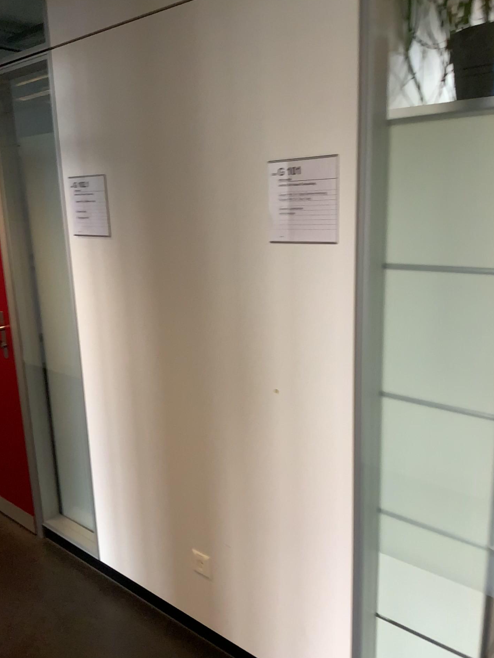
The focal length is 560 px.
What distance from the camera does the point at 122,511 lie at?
229 centimetres

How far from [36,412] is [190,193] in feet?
4.99

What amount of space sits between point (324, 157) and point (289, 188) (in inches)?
5.1

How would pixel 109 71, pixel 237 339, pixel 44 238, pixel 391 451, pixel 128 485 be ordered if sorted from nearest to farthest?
pixel 391 451
pixel 237 339
pixel 109 71
pixel 128 485
pixel 44 238

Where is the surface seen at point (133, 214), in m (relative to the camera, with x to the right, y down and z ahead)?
(-0.38, -0.39, 1.88)

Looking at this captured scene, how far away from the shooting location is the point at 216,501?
74.4 inches

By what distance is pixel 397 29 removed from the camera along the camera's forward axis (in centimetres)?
139

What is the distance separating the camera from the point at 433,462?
145 cm

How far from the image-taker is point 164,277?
184cm

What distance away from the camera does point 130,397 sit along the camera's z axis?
2.10 m

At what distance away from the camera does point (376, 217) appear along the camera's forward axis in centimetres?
133

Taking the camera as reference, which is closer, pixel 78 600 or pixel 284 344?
pixel 284 344

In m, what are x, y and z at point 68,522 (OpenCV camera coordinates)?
(-0.87, 0.94, 2.73)

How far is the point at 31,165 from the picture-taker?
2371 millimetres

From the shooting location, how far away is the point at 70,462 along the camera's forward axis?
2702 millimetres

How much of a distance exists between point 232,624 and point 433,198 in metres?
1.56

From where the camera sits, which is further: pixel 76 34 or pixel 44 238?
pixel 44 238

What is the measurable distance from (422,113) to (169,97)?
78cm

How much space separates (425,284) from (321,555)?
0.84m

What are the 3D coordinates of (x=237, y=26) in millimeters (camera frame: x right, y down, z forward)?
(-24, -799, 1462)

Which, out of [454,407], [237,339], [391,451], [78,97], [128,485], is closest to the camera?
[454,407]

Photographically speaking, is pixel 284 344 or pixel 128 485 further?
pixel 128 485

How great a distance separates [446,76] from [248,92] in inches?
23.6
